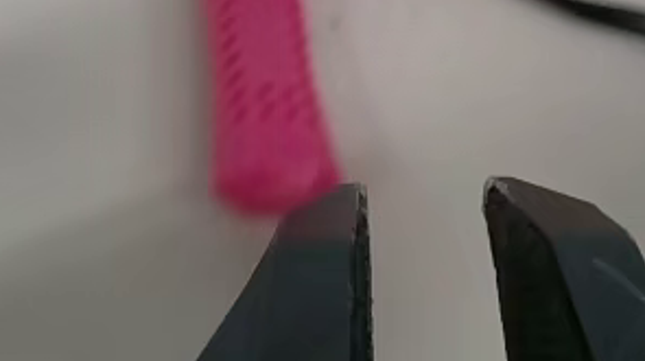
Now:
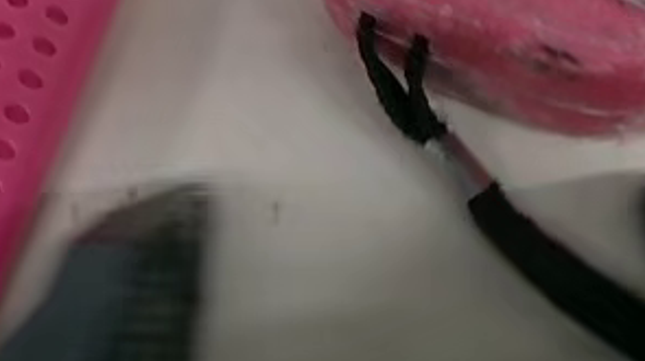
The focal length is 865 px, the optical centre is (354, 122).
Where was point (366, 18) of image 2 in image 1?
out of view
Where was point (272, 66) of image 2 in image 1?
out of view
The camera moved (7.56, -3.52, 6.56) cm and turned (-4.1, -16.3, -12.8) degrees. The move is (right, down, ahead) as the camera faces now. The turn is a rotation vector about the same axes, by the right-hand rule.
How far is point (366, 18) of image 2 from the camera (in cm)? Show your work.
Same point in image 1: out of view, so can't triangulate
Estimated depth ≈ 10.0 cm
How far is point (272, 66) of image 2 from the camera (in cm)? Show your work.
Same point in image 1: out of view, so can't triangulate
Estimated depth ≈ 10.7 cm
